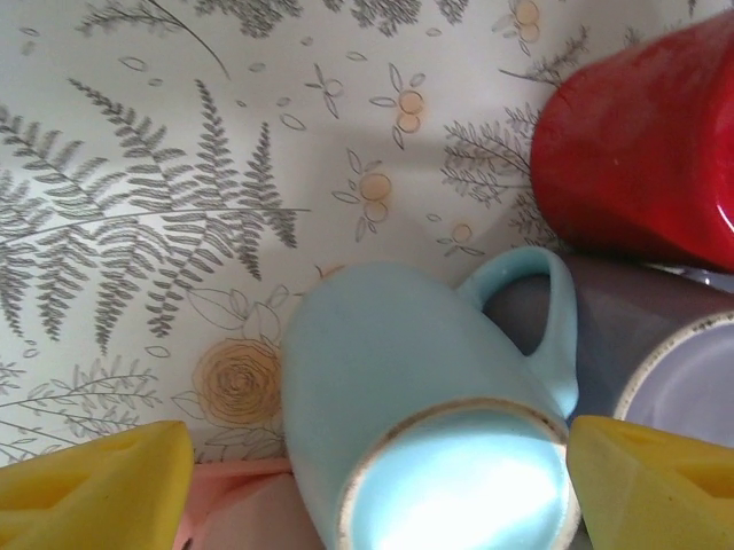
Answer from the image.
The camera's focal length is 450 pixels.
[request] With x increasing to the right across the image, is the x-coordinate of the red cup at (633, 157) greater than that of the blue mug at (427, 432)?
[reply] yes
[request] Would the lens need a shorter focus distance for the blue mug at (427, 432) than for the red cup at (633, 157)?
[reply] yes
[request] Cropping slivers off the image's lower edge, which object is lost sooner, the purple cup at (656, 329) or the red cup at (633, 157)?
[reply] the purple cup
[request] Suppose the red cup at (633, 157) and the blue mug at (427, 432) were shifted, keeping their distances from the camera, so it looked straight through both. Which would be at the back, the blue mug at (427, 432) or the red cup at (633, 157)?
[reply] the red cup
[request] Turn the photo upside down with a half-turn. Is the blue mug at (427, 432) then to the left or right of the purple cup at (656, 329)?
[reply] right
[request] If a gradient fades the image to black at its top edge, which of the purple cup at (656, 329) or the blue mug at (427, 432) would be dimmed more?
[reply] the purple cup
